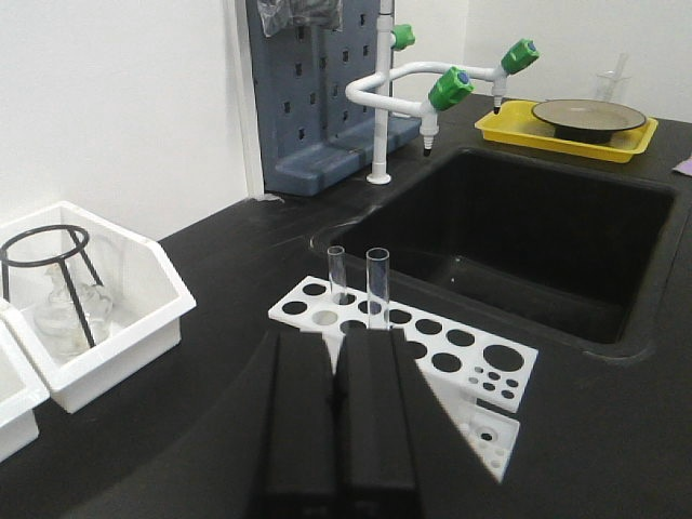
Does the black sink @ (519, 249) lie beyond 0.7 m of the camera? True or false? True.
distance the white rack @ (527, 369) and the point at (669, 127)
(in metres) 1.050 m.
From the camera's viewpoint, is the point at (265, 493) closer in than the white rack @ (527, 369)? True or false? True.
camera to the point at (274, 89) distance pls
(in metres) 0.878 m.
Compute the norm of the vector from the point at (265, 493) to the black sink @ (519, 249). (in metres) 1.121 m.
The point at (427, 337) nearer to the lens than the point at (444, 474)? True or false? False.
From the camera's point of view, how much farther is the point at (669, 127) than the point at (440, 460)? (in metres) 1.129 m.
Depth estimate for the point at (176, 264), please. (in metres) 0.751 m.
